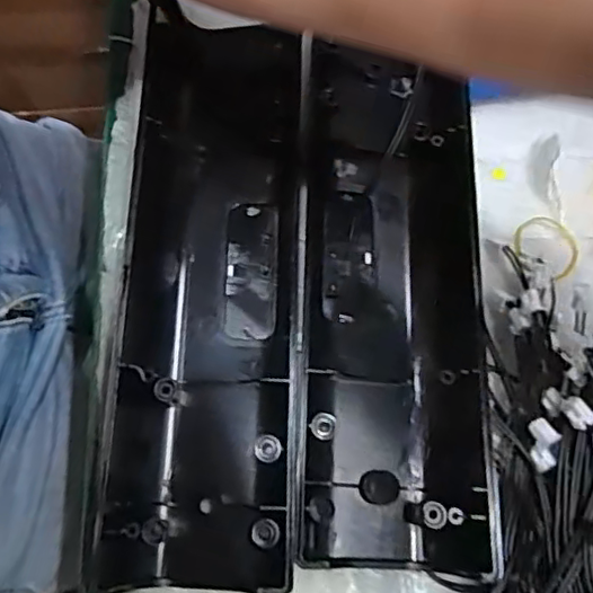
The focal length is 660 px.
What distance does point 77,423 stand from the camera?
0.470 m

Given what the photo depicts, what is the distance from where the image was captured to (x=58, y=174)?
49.3 centimetres

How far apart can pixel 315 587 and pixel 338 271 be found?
4.89 inches

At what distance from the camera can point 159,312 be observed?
0.908ft

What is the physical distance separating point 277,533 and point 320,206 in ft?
0.453

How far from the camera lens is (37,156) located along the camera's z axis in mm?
489

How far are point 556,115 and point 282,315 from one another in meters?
0.167

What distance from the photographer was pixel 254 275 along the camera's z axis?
284 millimetres

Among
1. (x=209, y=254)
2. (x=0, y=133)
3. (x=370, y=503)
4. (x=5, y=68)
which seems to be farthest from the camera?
(x=5, y=68)

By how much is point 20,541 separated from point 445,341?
1.042ft

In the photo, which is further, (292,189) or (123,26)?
(123,26)

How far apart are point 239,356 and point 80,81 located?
2.057 ft

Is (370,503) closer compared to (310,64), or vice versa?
(370,503)

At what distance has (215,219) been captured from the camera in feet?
0.945

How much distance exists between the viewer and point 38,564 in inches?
17.80

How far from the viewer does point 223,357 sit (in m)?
0.273

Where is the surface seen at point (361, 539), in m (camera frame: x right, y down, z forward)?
(0.024, 0.091, 0.254)

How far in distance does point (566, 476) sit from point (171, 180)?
194 mm

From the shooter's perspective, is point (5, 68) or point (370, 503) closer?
point (370, 503)

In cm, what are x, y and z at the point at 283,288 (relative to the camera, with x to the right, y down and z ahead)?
(-0.6, -0.4, 28.3)

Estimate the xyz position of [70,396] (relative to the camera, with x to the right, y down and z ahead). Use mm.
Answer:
(-163, 71, 474)

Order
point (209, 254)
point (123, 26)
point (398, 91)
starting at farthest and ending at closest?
point (123, 26)
point (398, 91)
point (209, 254)

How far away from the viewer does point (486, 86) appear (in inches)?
12.55
